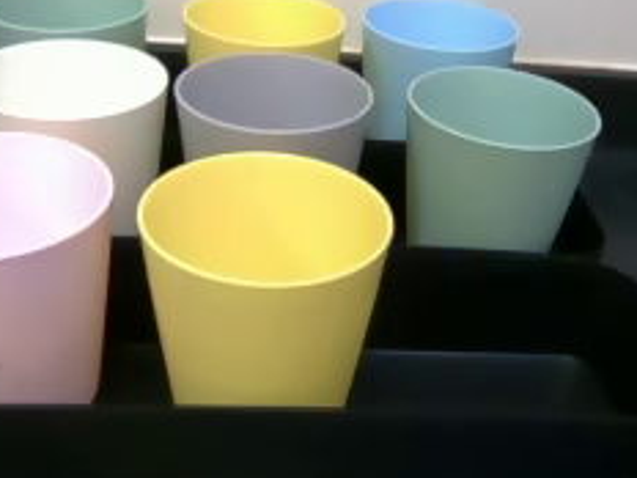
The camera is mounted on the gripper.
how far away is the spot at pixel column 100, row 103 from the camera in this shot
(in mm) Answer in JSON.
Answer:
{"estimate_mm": 355}
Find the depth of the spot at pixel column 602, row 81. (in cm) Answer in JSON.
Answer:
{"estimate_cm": 48.5}
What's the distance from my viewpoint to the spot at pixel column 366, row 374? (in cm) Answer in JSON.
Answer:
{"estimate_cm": 33.0}
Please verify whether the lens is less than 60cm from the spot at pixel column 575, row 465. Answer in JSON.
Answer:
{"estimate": true}
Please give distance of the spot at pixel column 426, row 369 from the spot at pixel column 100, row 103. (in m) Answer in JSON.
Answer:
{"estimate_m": 0.165}
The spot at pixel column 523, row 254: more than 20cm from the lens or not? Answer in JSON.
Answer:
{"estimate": true}
